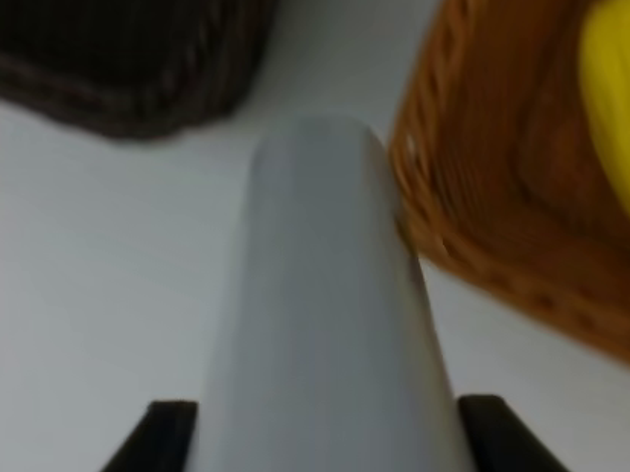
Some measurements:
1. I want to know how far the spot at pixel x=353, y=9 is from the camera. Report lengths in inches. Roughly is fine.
Approximately 15 in.
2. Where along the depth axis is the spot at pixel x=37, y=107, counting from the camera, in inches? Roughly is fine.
13 in or so.
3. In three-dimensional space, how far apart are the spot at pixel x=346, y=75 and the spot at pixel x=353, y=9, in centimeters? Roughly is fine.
The distance is about 3 cm.
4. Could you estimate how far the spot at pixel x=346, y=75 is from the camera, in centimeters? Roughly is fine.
39 cm from the camera.
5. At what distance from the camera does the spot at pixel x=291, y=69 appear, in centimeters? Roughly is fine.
The depth is 39 cm.
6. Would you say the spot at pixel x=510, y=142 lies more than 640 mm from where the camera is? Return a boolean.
false
